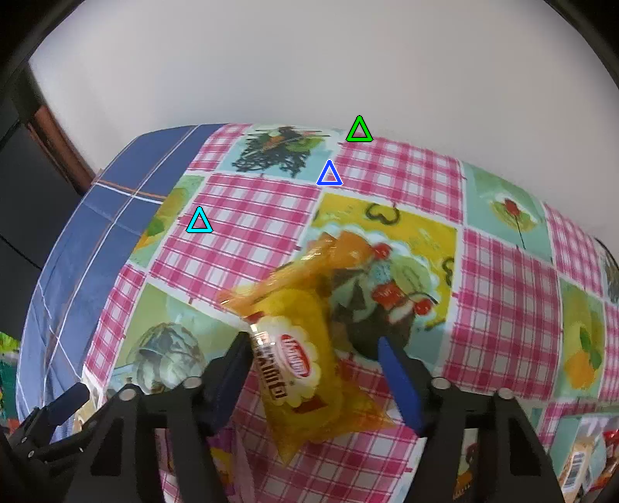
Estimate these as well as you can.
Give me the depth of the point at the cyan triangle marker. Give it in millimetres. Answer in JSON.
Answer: {"answer_mm": 199}
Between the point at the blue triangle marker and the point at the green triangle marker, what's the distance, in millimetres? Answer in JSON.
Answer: {"answer_mm": 81}
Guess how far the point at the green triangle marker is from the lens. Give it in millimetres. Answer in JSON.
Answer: {"answer_mm": 225}
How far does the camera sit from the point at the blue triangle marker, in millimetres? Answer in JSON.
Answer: {"answer_mm": 202}
